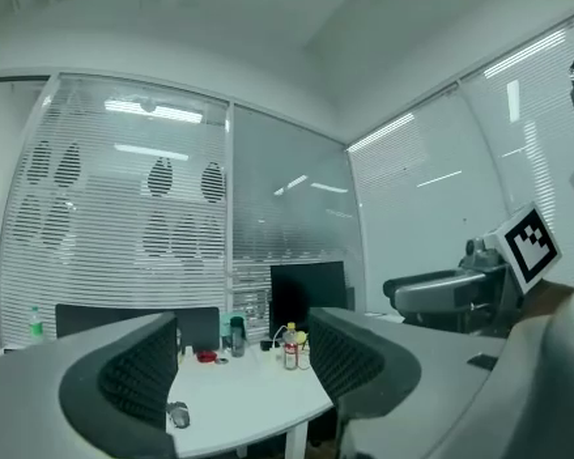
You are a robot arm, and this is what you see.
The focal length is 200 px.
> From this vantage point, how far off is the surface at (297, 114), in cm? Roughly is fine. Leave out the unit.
161
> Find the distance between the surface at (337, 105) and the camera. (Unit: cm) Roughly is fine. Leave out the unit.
200
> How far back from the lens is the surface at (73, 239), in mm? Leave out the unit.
611
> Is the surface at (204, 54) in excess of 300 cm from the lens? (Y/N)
N.
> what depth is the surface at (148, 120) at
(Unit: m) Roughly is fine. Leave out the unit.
0.89
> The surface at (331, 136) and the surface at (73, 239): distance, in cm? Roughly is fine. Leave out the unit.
212
